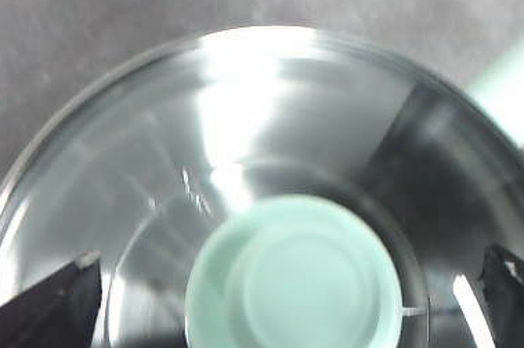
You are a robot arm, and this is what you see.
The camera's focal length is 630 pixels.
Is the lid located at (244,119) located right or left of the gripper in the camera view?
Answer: left
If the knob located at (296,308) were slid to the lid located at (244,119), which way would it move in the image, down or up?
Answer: up
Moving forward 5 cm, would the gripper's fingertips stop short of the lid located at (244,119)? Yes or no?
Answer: Yes.
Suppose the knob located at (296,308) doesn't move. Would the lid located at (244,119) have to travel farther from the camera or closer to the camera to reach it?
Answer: closer
